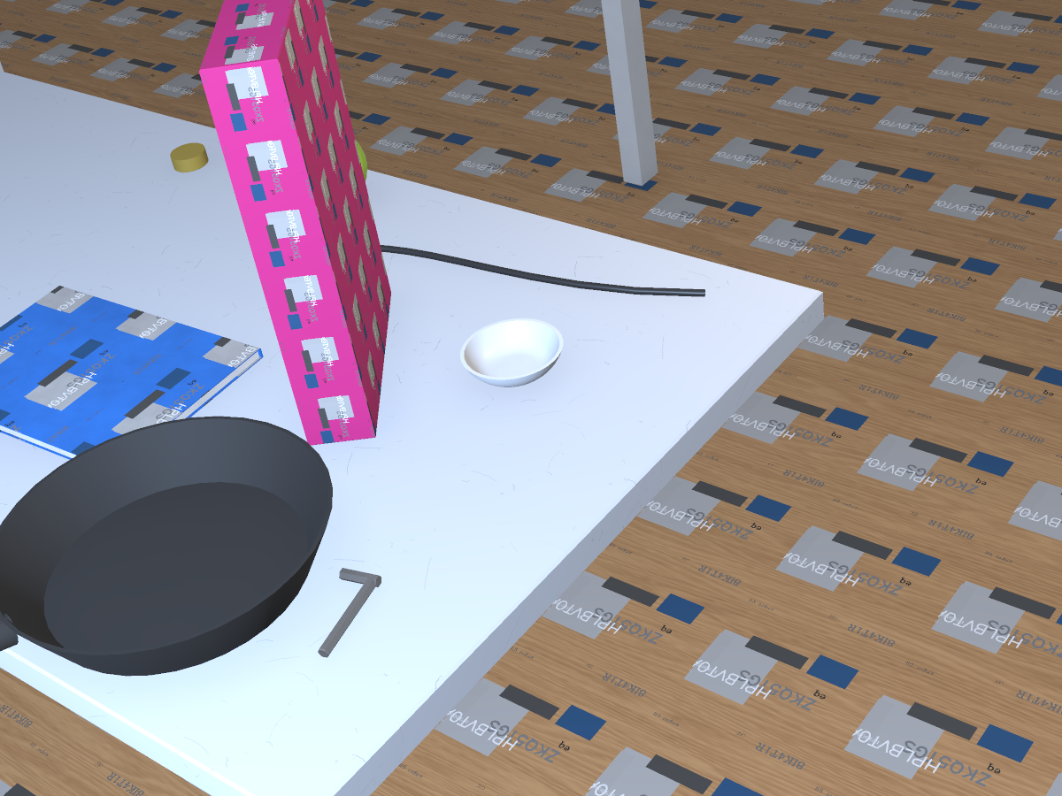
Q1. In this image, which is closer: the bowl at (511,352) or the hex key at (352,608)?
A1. the hex key

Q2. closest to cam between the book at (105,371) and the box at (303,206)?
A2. the box

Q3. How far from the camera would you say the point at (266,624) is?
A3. 106 cm

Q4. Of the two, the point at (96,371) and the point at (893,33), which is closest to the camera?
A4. the point at (96,371)

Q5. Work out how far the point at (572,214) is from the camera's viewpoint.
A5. 278 cm

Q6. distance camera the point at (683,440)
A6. 117 cm

